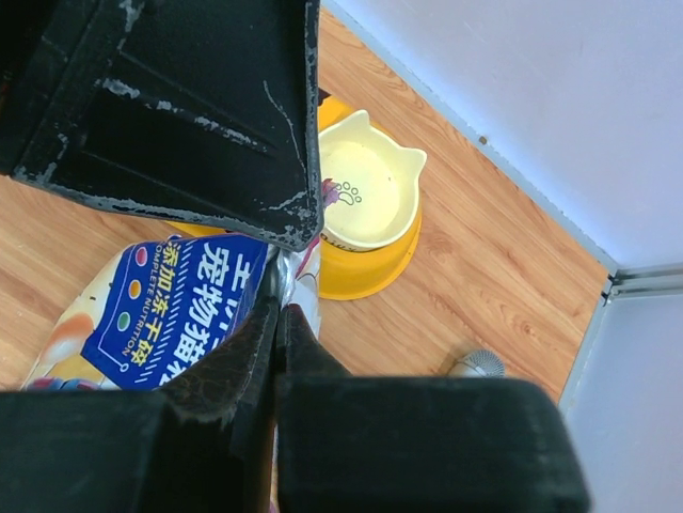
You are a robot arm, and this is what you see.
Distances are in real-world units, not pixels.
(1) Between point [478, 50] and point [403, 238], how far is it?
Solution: ~23.4 cm.
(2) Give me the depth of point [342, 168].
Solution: ~47.3 cm.
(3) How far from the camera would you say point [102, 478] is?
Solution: ~2.9 cm.
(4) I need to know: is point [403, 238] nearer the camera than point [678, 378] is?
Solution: Yes.
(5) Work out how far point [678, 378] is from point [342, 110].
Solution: ~49.9 cm.
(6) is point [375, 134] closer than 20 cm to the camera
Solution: No.
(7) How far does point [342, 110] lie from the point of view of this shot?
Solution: ~46.7 cm.
